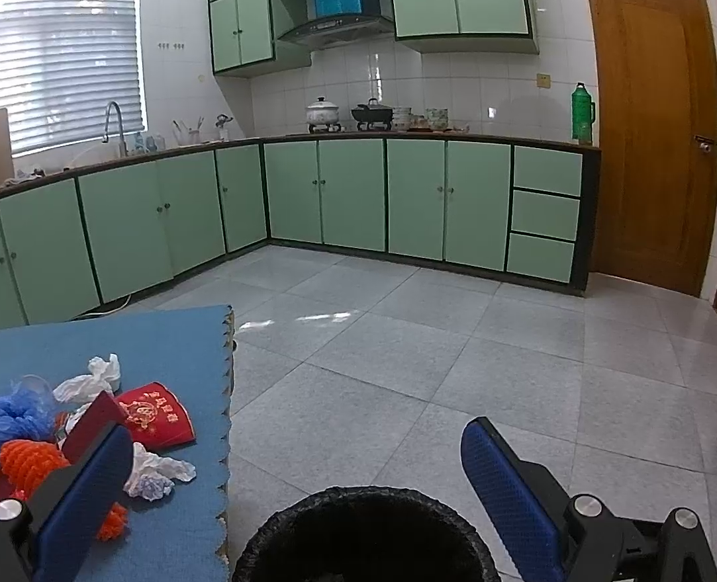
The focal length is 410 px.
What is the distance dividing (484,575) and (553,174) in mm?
1920

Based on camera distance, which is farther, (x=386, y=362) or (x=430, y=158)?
(x=430, y=158)

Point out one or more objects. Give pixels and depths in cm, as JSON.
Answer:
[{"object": "tiled floor", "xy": [430, 358], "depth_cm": 150.3}]

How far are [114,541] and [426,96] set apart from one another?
2.847 meters

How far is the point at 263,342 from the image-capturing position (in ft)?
5.297

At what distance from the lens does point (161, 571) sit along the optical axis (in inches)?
9.36

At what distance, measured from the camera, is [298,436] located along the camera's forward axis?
1115mm

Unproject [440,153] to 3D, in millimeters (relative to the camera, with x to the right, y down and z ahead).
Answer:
(467, -753, 2122)

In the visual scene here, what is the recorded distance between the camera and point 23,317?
143.2 centimetres

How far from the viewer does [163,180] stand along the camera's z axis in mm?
2034

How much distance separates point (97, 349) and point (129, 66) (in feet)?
8.302

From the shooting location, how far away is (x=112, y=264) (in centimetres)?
185.6

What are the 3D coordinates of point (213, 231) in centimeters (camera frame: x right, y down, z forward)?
(-91.2, -38.8, 244.8)

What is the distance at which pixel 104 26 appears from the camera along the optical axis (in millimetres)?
1870

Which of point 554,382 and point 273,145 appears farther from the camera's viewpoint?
point 273,145

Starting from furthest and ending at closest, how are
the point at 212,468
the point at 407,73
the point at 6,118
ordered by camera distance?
the point at 407,73 > the point at 6,118 > the point at 212,468

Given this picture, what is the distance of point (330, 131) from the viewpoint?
2.555m

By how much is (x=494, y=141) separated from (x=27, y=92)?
265.1cm
